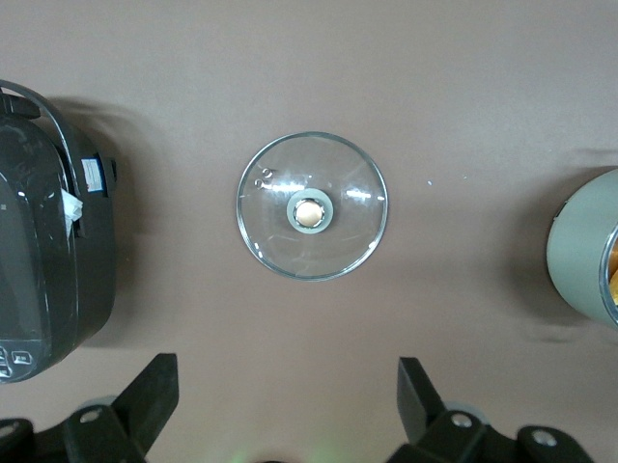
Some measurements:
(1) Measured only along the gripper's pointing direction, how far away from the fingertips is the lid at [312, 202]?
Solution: 39.5cm
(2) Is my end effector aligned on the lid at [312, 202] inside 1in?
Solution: No
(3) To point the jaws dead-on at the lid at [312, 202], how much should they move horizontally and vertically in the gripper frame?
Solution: 1.0cm to the right / 7.7cm up
